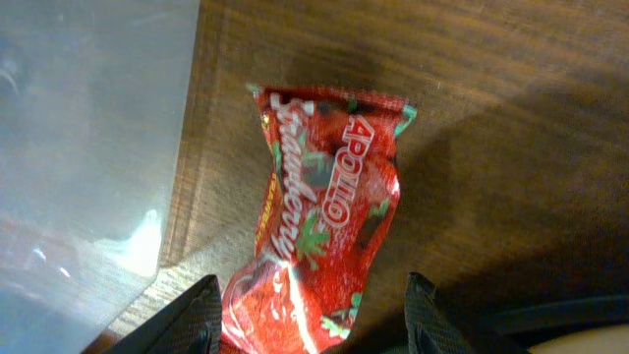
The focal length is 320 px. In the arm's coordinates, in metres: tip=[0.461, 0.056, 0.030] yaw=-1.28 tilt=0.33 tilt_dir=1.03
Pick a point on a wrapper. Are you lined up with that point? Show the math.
Wrapper: at (324, 216)
Going straight down, the gripper lands at: (312, 291)
Gap right in the image ≈ 0.004 m
Gap up in the image ≈ 0.023 m
Image right, in the arm's axes = (cos(yaw), sin(yaw)) = (cos(-1.28), sin(-1.28)) = (0.287, -0.958)
Image up, in the arm's axes = (-sin(yaw), cos(yaw)) = (0.958, 0.287)
Move = gap right × image right + gap up × image up = 0.004 × (0.287, -0.958) + 0.023 × (0.958, 0.287) = (0.023, 0.003) m
Goal = tip + move = (0.461, 0.056) + (0.023, 0.003) = (0.484, 0.059) m
Length of the move = √(0.023² + 0.003²) = 0.023 m
Lined up (within 0.02 m)? 0.023 ≥ 0.02, so no
